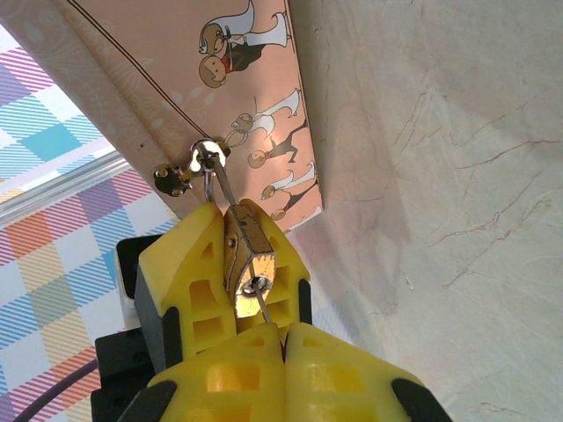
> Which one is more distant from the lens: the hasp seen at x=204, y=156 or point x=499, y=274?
The hasp seen at x=204, y=156 is deeper.
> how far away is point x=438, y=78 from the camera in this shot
Depth: 10.2 centimetres.
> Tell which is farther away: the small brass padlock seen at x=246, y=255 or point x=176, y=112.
Point x=176, y=112, I'd say.
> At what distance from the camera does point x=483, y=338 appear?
The depth is 14.8 centimetres.
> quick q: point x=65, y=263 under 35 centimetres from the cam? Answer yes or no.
no
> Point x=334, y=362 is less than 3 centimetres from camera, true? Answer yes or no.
no
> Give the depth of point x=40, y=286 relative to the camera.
Depth: 75.9 centimetres.
